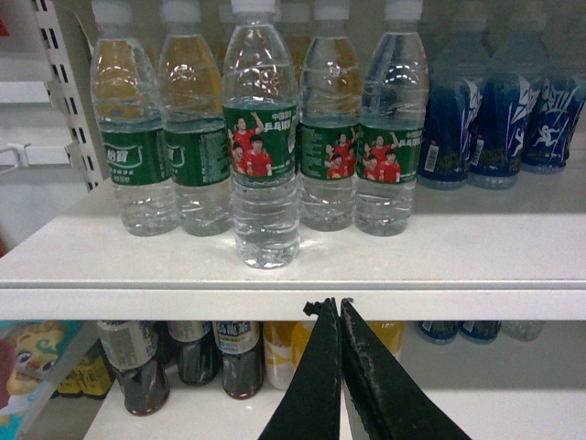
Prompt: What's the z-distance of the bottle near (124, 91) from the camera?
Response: 33 cm, roughly.

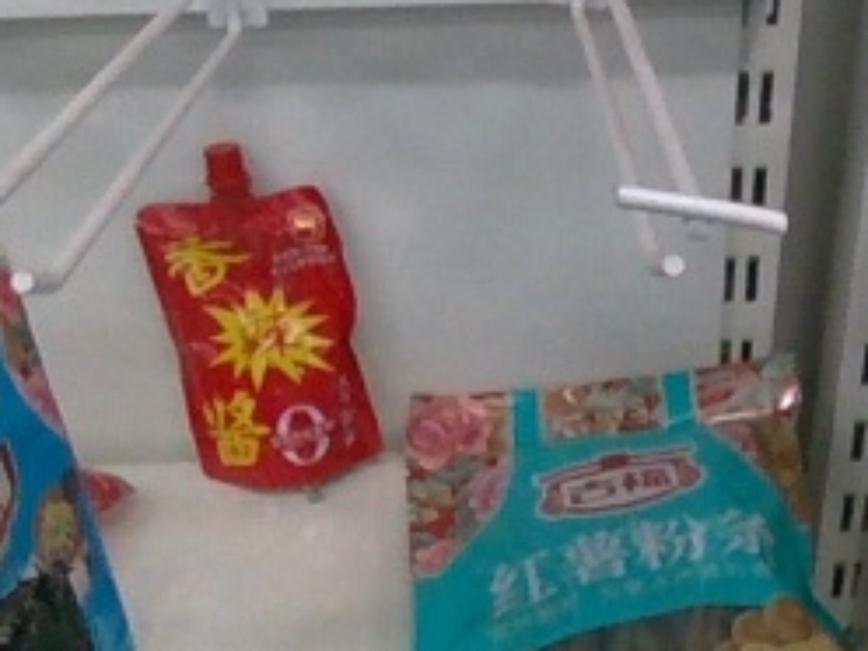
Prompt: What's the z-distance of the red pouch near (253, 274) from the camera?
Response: 69 cm, roughly.

